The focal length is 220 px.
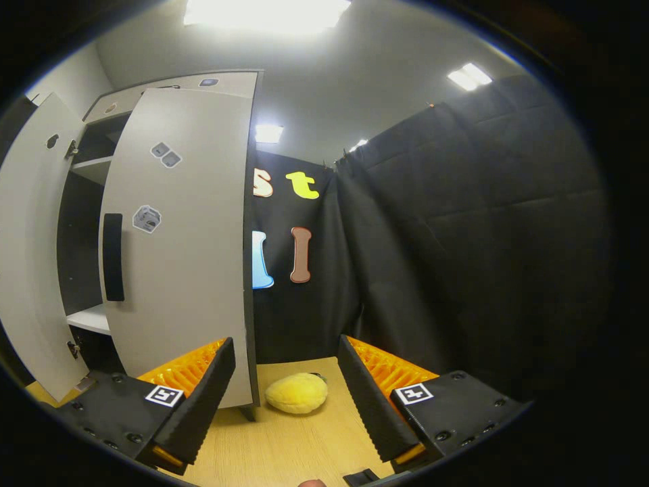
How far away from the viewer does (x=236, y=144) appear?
346 millimetres

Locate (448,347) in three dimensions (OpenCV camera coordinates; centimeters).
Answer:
(56.6, 48.9, 71.8)

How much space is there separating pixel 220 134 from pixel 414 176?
0.86 metres

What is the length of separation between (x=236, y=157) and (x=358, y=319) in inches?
43.64

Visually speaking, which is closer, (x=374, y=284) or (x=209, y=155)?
(x=209, y=155)

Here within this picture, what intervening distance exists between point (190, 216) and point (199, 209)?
0.02m

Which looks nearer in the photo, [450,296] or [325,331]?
[450,296]

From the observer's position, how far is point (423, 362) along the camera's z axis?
0.79 meters

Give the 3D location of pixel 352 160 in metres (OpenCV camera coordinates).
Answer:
(0.196, -0.588, 1.270)

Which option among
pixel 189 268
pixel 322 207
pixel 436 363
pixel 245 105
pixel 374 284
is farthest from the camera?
pixel 322 207

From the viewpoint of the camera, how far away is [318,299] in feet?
3.63

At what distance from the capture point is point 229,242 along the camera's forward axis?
1.109 feet

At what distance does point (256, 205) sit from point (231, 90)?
679 mm

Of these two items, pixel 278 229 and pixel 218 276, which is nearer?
pixel 218 276

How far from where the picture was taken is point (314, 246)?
115.6 cm

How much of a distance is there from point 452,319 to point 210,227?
0.93 metres

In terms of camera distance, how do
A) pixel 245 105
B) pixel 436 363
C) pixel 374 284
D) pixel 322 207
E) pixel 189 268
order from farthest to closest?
pixel 322 207
pixel 374 284
pixel 436 363
pixel 245 105
pixel 189 268

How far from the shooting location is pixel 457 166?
722 mm

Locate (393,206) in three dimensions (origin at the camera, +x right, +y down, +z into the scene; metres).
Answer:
(0.349, -0.207, 1.034)

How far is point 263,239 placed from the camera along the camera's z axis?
88.7 centimetres

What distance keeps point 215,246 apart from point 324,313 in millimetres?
922

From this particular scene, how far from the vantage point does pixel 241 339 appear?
0.34 meters

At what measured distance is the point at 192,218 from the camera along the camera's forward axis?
302mm
